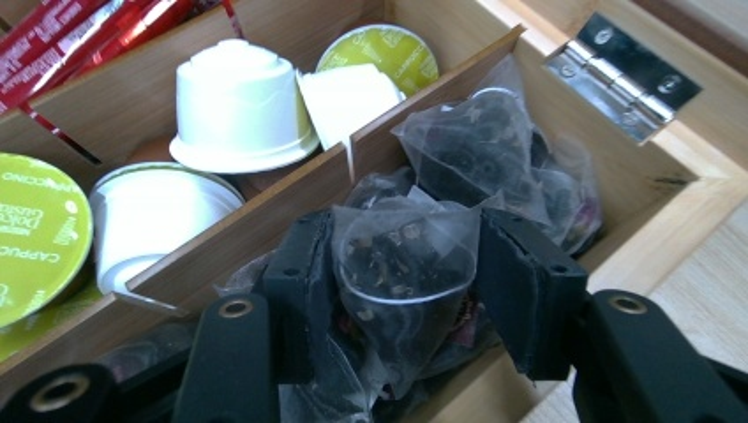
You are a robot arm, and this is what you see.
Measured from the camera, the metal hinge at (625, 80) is 12 centimeters away.
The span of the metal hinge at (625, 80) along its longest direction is 4 centimeters.
